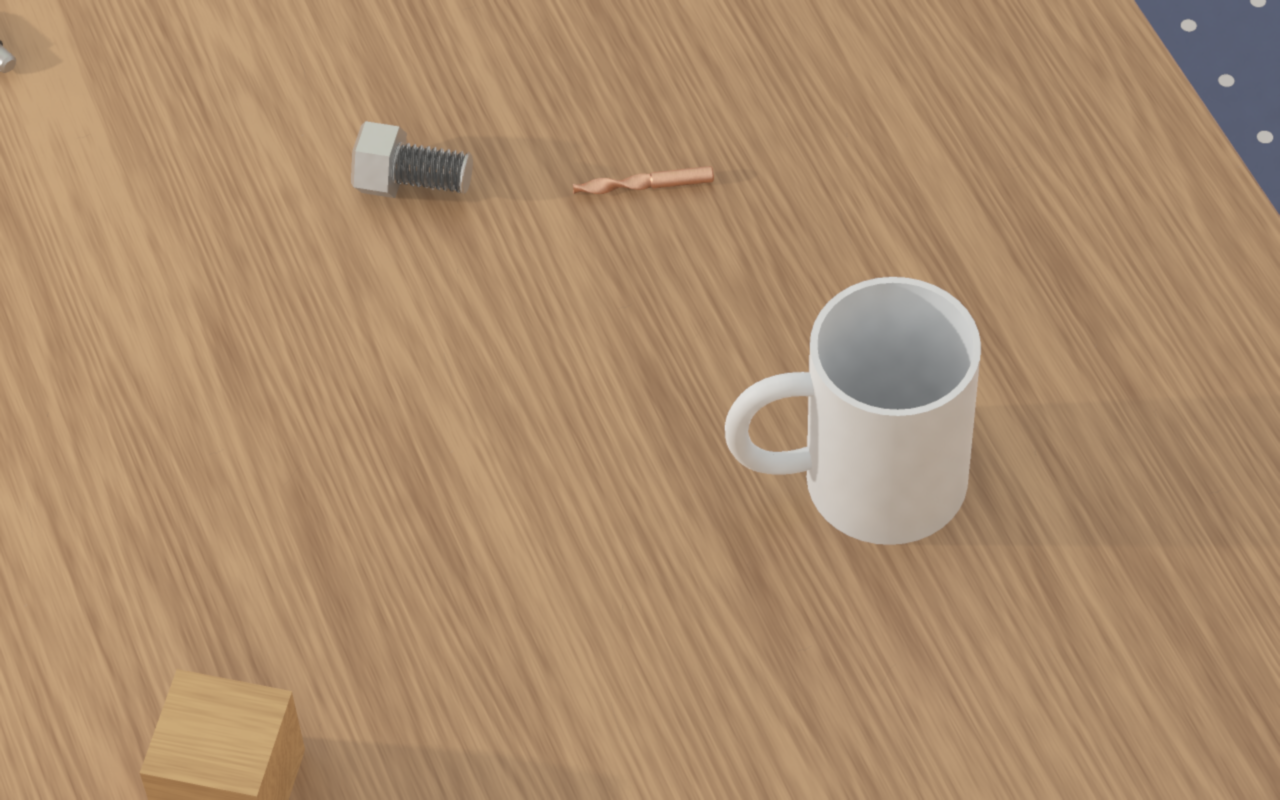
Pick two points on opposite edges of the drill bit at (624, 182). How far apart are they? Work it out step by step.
Real size ~ 6.6 cm
Opposite edges: (573, 188), (713, 173)
Size in the image = sqrt((713 - 573)**2 + (188 - 173)**2) = 141 px
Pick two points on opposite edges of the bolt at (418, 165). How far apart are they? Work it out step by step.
Real size ~ 5.5 cm
Opposite edges: (352, 155), (471, 173)
Size in the image = sqrt((471 - 352)**2 + (173 - 155)**2) = 120 px
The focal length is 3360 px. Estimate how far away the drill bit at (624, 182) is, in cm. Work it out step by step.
Distance = focal length * real size / size in the image = 3360 * 6.6 / 141 = 157.3 cm
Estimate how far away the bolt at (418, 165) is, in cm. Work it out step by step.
Distance = focal length * real size / size in the image = 3360 * 5.5 / 120 = 154.0 cm
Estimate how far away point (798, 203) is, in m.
1.56
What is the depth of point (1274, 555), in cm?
144.7
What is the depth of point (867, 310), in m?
1.43
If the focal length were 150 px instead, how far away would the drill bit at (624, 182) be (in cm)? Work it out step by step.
Distance = focal length * real size / size in the image = 150 * 6.6 / 141 = 7.0 cm
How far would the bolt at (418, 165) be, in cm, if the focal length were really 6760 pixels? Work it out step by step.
Distance = focal length * real size / size in the image = 6760 * 5.5 / 120 = 309.8 cm
